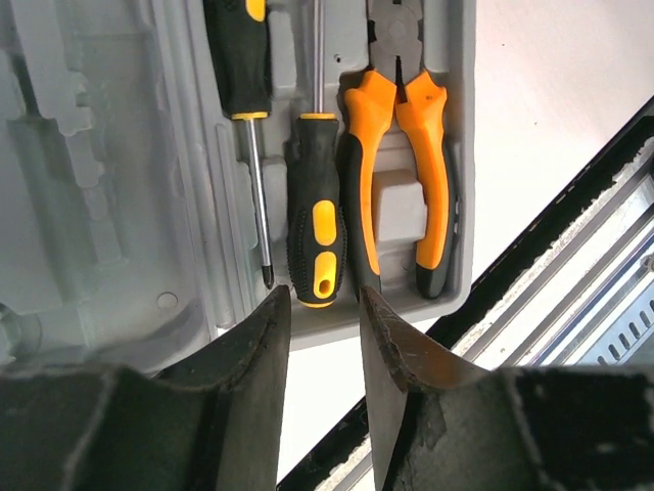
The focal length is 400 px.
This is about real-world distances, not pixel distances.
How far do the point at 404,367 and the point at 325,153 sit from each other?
0.109m

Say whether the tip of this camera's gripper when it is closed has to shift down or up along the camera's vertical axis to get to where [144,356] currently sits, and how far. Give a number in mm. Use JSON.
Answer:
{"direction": "down", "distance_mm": 31}

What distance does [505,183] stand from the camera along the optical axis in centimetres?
22.6

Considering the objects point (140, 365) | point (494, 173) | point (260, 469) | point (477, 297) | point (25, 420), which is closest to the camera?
point (25, 420)

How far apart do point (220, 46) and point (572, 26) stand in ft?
0.635

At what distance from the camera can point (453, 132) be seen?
185 millimetres

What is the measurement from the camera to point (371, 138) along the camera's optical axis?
0.169m

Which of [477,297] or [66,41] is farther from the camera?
[477,297]

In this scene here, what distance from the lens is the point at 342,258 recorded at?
6.97 inches

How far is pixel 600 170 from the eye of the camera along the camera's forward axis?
248 mm

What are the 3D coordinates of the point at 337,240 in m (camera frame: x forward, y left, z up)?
(0.172, -0.003, 0.002)

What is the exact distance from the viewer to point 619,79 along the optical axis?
23.4 centimetres

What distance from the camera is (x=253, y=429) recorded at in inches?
3.12

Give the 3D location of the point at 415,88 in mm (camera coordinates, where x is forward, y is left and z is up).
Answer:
(172, -37, 69)

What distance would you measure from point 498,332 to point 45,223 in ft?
0.805

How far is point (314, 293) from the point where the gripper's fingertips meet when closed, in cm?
2.6

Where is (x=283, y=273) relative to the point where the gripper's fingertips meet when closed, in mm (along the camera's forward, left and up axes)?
(31, 19, 6)

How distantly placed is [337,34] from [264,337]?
5.01 inches

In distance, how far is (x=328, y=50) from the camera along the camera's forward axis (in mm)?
161

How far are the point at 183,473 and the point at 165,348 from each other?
5.56 inches

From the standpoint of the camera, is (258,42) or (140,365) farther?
(140,365)

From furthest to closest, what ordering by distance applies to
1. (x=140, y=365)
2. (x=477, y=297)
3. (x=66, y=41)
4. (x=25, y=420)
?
(x=477, y=297) > (x=140, y=365) > (x=66, y=41) > (x=25, y=420)

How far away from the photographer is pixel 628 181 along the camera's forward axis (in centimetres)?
25.5

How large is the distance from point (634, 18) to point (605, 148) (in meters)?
0.072

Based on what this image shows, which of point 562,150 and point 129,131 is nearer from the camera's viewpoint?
point 129,131

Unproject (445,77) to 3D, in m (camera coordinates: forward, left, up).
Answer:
(0.179, -0.052, 0.077)

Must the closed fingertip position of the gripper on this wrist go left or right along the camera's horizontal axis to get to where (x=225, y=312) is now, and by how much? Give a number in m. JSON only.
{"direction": "left", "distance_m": 0.044}
